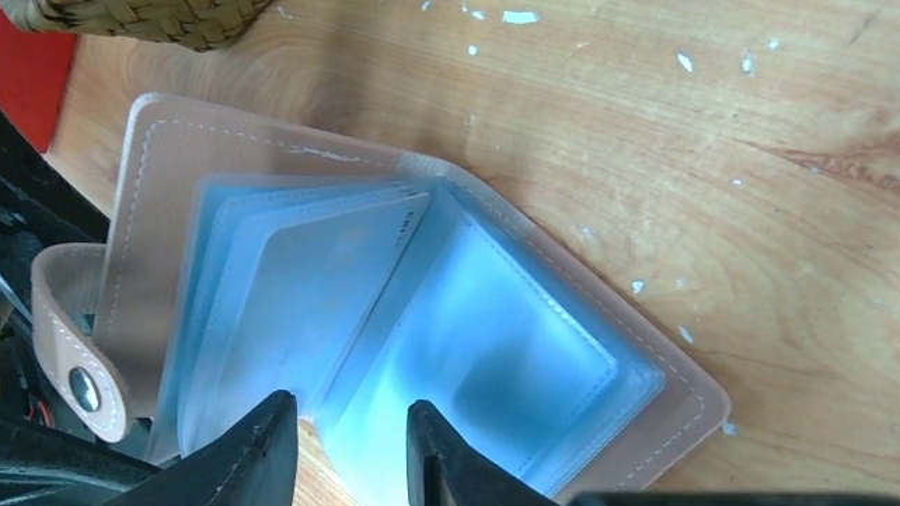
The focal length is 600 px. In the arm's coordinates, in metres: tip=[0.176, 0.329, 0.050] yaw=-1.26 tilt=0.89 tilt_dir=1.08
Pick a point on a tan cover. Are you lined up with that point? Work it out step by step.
Tan cover: at (192, 139)
Where the gripper would land if it went straight down: (394, 386)
Error right in the picture ≈ -0.009 m
Error up in the picture ≈ 0.063 m
Picture right, in the arm's axes = (cos(yaw), sin(yaw)) = (cos(-1.26), sin(-1.26)) = (0.306, -0.952)
Picture up, in the arm's axes = (-sin(yaw), cos(yaw)) = (0.952, 0.306)
Move = error right · picture right + error up · picture up = -0.009 · (0.306, -0.952) + 0.063 · (0.952, 0.306) = (0.057, 0.028) m
Target = tip + move = (0.176, 0.329) + (0.057, 0.028) = (0.233, 0.357) m
Distance to move = √(0.057² + 0.028²) = 0.064 m
Lined up (within 0.02 m)? 0.064 ≥ 0.02, so no
